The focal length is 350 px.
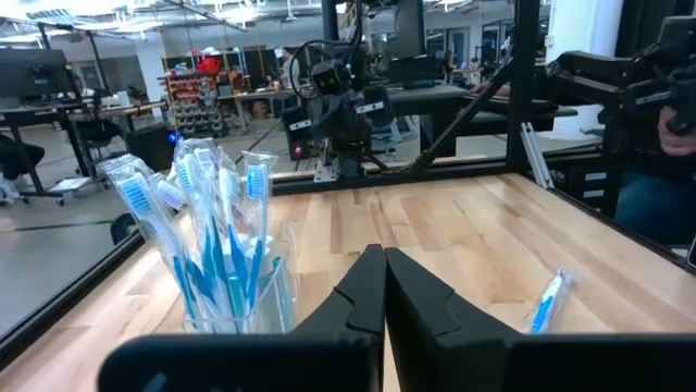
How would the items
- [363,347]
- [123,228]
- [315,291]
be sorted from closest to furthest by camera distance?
1. [363,347]
2. [315,291]
3. [123,228]

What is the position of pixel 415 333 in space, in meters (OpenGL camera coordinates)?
(0.013, -0.027, -0.070)

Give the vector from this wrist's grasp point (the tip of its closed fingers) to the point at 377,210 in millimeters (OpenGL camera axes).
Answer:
(37, 0, -508)

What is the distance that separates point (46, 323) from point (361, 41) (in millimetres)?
594

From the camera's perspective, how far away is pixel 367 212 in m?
0.61

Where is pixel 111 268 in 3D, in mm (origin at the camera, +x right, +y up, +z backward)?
(-344, -98, -501)

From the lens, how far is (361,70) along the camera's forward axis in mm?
593

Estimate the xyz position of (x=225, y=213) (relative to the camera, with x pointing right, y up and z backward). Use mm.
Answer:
(-110, -12, -309)

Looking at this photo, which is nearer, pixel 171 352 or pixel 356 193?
pixel 171 352

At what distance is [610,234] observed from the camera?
1.575ft

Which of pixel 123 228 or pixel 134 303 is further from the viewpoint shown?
pixel 123 228

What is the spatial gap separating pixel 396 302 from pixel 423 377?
0.067 feet

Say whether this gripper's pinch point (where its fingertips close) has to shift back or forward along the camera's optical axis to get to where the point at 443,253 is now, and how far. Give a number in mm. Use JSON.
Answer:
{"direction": "forward", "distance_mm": 365}

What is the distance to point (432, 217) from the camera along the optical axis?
0.58m

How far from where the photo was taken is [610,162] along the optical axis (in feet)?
2.48

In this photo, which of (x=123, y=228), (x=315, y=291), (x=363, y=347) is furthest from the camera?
(x=123, y=228)

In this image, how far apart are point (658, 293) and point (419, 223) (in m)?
0.30

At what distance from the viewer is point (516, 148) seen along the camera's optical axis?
739 millimetres

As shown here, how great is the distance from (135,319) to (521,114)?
0.75 metres

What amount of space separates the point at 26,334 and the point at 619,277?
25.92 inches

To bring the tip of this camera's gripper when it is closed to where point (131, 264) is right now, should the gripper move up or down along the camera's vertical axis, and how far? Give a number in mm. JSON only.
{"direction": "down", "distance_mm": 75}

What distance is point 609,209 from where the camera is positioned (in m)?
0.79

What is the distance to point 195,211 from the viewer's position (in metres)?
0.30

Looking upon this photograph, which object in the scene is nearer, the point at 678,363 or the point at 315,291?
the point at 678,363

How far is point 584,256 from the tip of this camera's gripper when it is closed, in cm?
43.8

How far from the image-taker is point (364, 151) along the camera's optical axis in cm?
73.3

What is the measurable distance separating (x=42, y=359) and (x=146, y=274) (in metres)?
0.15
